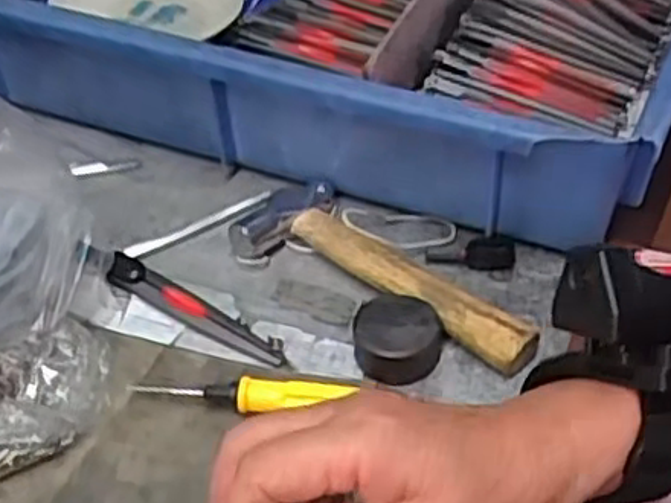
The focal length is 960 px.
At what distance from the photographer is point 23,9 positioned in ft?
1.702

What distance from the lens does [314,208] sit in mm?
496

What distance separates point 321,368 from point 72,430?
0.109m

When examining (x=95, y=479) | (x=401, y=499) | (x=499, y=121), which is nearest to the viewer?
(x=401, y=499)

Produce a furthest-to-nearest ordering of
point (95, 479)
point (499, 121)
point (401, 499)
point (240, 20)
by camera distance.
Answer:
point (240, 20) → point (499, 121) → point (95, 479) → point (401, 499)

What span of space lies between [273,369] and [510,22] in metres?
0.255

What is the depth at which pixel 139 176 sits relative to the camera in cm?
54.2

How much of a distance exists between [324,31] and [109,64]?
0.457 feet

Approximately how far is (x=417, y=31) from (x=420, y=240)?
4.50 inches

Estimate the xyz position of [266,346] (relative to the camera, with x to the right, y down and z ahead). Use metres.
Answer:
(-0.031, 0.044, 0.440)

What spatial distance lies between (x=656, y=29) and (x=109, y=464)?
0.394 meters

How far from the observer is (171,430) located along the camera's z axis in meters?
0.406

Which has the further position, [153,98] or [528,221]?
[153,98]

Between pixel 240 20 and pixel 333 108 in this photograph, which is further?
pixel 240 20

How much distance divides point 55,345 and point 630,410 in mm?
250

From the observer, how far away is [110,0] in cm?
66.0

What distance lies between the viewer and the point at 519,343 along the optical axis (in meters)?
0.418

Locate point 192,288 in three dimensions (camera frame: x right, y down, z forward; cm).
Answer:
(-6.9, 1.9, 47.3)

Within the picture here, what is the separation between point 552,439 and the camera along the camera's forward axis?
0.301 m

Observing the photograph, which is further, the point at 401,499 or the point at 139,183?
the point at 139,183

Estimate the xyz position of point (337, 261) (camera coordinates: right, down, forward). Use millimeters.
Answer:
(1, 5, 472)

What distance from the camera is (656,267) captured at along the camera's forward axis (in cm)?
30.5

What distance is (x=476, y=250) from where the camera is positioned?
47.5 centimetres
